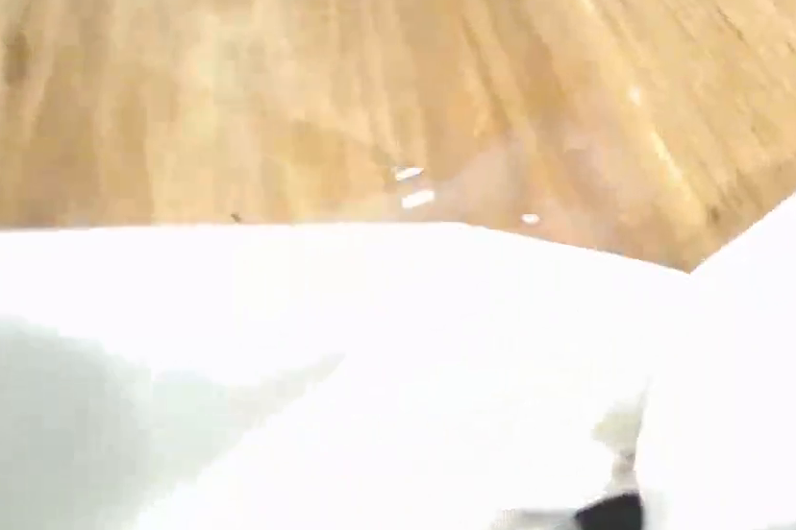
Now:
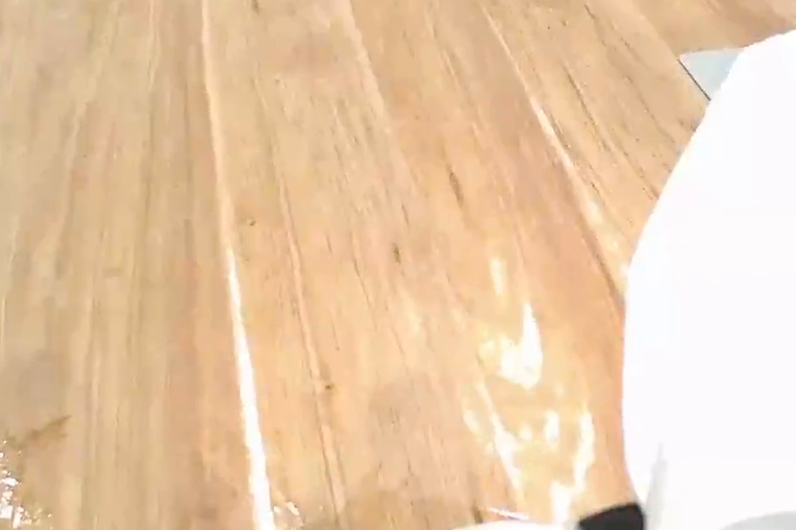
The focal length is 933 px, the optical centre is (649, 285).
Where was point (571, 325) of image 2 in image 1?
out of view
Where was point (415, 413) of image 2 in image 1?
out of view
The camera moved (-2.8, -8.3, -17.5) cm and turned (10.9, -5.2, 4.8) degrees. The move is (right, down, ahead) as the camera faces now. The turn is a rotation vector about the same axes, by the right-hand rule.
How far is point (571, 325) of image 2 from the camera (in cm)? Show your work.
Same point in image 1: out of view, so can't triangulate
Depth by eye ≈ 40.2 cm
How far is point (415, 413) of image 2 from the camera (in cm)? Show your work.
Same point in image 1: out of view, so can't triangulate
Depth by eye ≈ 35.7 cm
